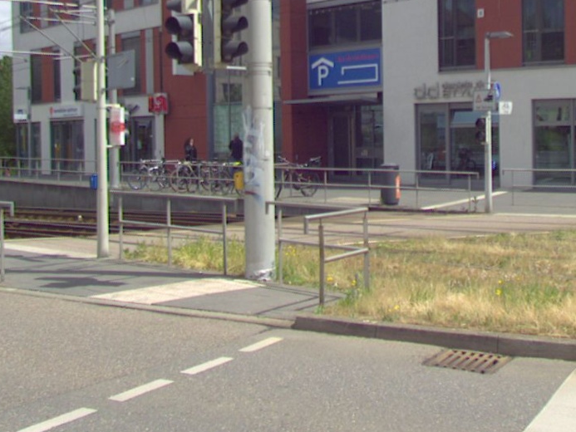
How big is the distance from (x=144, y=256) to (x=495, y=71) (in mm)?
15802

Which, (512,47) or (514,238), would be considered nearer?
(514,238)

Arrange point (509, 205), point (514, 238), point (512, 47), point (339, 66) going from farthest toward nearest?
point (339, 66)
point (512, 47)
point (509, 205)
point (514, 238)

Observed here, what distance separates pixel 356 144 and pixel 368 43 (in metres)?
3.78

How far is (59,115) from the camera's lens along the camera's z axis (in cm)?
4370

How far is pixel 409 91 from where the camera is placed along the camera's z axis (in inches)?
1082

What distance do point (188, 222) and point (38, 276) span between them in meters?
11.4

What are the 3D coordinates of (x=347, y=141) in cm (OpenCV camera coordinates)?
(232, -282, 3217)

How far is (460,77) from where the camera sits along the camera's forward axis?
26310 mm

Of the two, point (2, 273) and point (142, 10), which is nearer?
point (2, 273)

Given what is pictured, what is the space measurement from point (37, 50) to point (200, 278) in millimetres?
38323

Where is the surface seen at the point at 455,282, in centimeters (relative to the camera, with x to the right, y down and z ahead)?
(201, 76, 996)

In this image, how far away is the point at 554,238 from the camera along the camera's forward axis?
14.4m

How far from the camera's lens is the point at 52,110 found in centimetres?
4438

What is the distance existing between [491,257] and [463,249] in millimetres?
1697

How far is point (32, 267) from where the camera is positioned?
12.3 m

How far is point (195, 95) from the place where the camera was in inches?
1332

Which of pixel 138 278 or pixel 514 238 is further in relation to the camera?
pixel 514 238

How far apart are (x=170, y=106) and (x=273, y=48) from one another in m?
26.1

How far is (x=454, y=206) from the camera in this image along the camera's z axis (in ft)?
72.9

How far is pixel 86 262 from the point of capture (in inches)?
512

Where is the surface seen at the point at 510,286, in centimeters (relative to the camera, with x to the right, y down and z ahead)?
(252, 76, 941)

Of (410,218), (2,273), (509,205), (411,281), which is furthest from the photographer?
(509,205)
